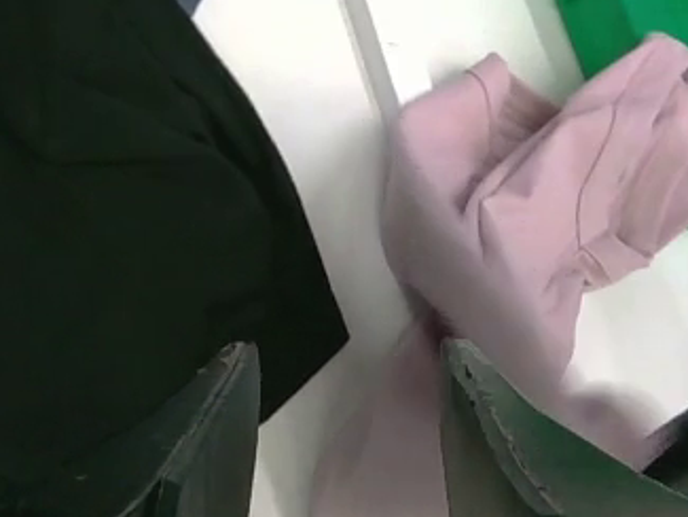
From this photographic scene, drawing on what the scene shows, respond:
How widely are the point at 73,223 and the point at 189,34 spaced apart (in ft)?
0.391

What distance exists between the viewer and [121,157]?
36.4 centimetres

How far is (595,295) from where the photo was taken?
542mm

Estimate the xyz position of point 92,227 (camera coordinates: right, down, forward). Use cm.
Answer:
(-10.8, -1.3, 35.5)

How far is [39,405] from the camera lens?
33.7cm

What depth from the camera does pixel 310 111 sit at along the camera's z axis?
0.479 meters

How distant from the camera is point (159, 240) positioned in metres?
0.363

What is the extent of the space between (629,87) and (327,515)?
325 mm

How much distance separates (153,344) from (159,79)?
0.125 meters

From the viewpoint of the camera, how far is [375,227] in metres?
0.475

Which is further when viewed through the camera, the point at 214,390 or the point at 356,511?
the point at 356,511

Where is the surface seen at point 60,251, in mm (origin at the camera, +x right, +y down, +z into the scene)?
(-120, -3, 350)

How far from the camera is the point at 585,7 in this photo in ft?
1.937

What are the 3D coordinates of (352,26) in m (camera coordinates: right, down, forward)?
(0.005, -0.144, 0.514)

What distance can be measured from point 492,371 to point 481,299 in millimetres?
317

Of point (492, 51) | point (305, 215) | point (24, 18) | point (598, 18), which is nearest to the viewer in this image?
point (24, 18)

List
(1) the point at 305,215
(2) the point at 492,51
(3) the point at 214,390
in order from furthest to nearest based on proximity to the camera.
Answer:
(2) the point at 492,51 → (1) the point at 305,215 → (3) the point at 214,390

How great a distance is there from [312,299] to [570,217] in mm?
180

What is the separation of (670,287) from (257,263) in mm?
335

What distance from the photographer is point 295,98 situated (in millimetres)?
477

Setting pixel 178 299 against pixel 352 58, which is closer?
pixel 178 299

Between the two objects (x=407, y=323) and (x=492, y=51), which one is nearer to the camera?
(x=407, y=323)

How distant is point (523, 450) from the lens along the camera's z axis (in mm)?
94
